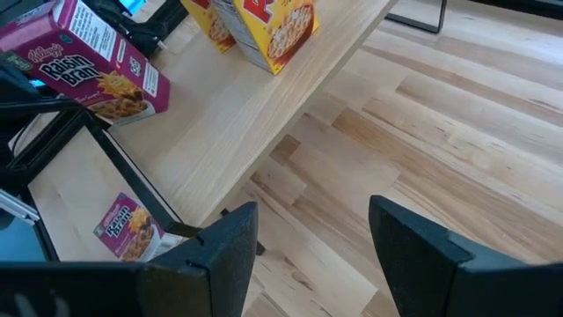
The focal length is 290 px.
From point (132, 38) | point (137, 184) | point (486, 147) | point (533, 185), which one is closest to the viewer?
point (137, 184)

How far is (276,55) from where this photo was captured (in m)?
0.273

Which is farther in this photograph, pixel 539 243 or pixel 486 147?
pixel 486 147

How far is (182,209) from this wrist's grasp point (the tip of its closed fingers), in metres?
0.187

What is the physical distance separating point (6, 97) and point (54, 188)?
18.6 centimetres

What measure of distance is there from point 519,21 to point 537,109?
0.139 meters

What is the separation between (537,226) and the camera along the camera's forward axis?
0.947 feet

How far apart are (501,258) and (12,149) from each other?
3.034 feet

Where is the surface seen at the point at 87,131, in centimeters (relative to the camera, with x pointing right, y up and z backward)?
(-42.5, 6.0, -60.8)

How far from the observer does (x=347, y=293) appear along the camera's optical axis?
322mm

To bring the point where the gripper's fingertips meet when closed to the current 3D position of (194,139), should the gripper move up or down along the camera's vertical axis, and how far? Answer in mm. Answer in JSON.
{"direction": "up", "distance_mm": 39}

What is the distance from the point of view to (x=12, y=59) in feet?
0.767

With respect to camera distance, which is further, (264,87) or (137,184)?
(264,87)

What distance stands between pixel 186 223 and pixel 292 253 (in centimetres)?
15.7

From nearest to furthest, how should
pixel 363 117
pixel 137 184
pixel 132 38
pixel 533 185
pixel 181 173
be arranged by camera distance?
1. pixel 137 184
2. pixel 181 173
3. pixel 533 185
4. pixel 363 117
5. pixel 132 38

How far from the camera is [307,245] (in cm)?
35.9

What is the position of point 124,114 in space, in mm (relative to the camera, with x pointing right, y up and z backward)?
(-182, 51, -320)

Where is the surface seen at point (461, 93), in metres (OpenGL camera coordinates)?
(0.229, 0.086, -0.371)

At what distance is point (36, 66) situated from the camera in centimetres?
24.3

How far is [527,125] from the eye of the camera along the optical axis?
329mm

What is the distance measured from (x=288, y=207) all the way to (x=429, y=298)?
323 mm

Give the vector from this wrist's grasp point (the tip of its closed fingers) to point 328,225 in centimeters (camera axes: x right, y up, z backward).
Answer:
(4.3, -6.4, -25.1)

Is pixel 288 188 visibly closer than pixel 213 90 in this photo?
No

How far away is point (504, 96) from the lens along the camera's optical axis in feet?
1.149

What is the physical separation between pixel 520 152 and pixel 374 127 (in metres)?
0.165

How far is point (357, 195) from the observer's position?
0.363 metres

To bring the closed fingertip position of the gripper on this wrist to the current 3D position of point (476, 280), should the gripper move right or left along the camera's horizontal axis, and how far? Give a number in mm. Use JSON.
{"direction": "right", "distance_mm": 25}
